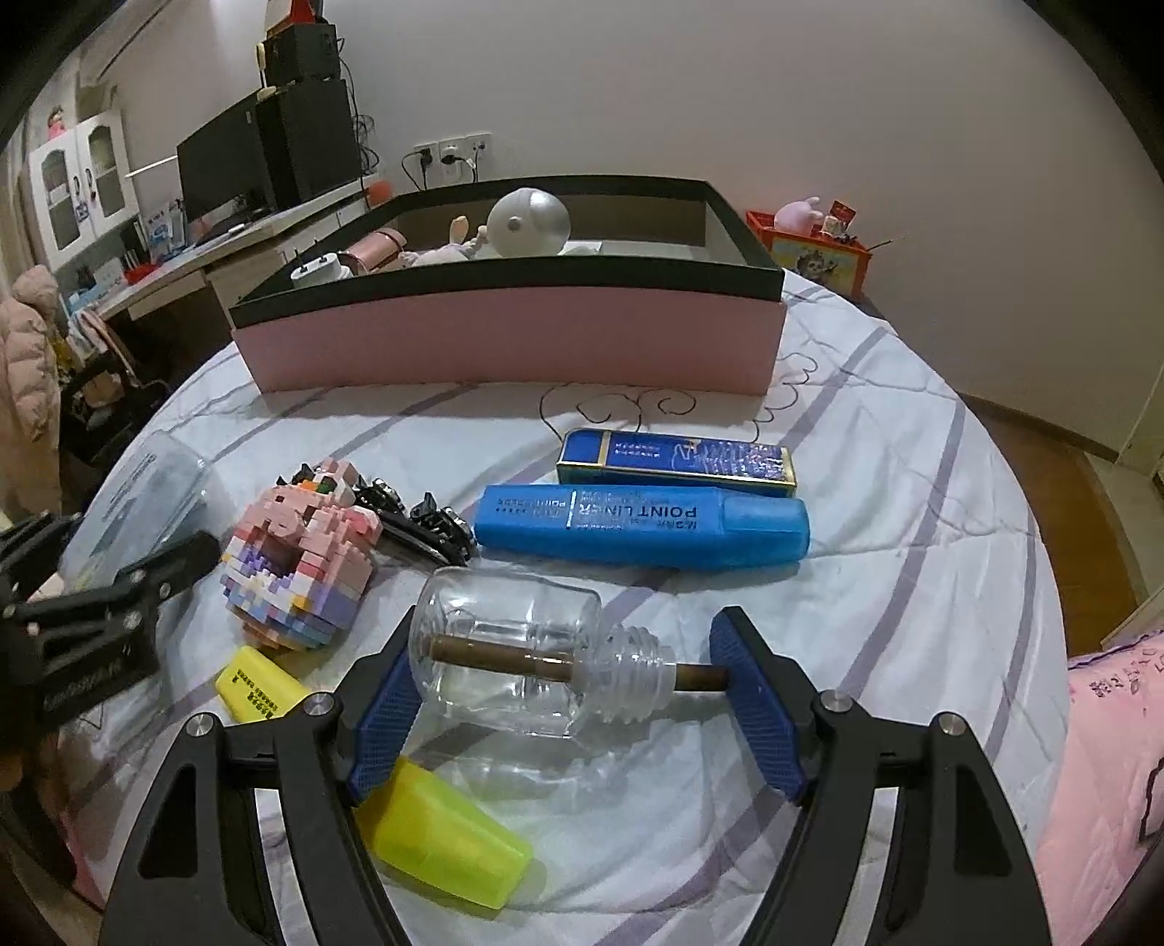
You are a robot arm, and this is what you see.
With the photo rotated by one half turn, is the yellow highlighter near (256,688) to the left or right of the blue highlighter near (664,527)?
right
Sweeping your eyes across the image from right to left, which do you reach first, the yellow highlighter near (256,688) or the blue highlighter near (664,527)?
the blue highlighter
